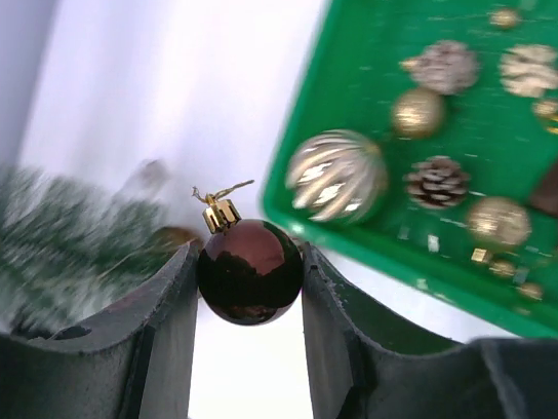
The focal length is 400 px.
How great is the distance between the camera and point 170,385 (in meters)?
0.09

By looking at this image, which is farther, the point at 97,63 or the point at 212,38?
the point at 97,63

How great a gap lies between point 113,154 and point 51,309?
29.1 cm

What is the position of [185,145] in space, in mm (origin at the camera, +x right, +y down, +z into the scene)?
(-110, -75, 467)

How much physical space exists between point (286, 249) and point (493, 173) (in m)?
0.22

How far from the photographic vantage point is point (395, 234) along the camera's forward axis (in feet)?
1.06

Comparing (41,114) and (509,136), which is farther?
(41,114)

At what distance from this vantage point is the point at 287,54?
39.9cm

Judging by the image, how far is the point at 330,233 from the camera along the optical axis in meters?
0.29

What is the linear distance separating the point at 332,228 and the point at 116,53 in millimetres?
444

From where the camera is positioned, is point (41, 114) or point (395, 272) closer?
point (395, 272)

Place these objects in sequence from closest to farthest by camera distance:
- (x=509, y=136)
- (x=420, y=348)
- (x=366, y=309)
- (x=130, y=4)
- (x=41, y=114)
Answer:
1. (x=420, y=348)
2. (x=366, y=309)
3. (x=509, y=136)
4. (x=130, y=4)
5. (x=41, y=114)

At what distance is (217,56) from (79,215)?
0.24 metres

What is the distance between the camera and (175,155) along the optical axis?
473mm

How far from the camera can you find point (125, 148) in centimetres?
52.8

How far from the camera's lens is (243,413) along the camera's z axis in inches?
15.35

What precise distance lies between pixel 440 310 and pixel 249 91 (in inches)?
10.86

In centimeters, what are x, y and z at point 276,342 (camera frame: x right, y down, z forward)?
(-0.3, 12.3, 37.7)

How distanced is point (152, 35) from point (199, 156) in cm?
20.0

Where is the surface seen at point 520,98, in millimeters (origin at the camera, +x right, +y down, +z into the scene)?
(169, -78, 284)

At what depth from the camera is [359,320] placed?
0.273 ft

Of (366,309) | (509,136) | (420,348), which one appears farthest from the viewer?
(509,136)

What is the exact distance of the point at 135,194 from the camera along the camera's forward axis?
49.9 cm
